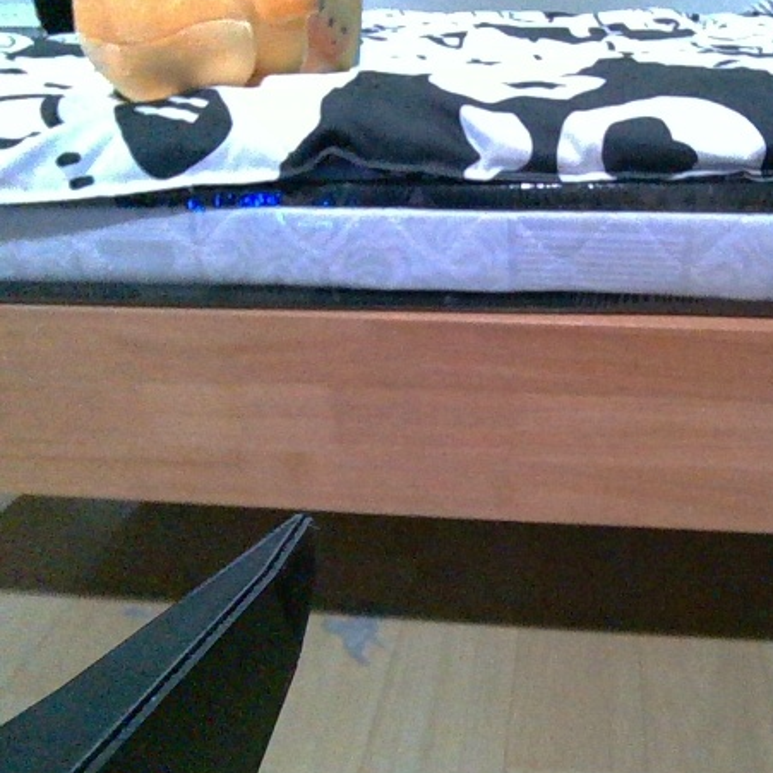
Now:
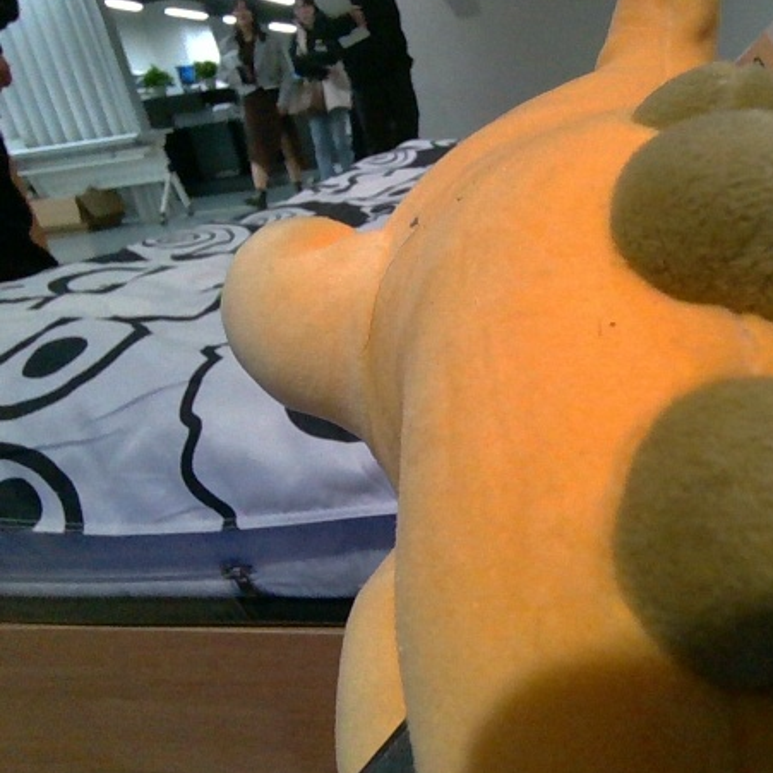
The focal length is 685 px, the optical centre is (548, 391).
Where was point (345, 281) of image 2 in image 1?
out of view
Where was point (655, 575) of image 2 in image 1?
moved
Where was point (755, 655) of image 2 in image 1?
on the gripper
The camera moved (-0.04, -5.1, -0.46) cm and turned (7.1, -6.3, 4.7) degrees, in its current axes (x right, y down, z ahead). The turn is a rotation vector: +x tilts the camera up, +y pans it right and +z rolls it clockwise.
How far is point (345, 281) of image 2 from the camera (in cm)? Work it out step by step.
In image 1: out of view, so can't triangulate
Depth ~ 12.6 cm
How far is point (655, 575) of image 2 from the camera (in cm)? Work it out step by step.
In image 1: it moved, so can't triangulate
Depth ~ 4.8 cm
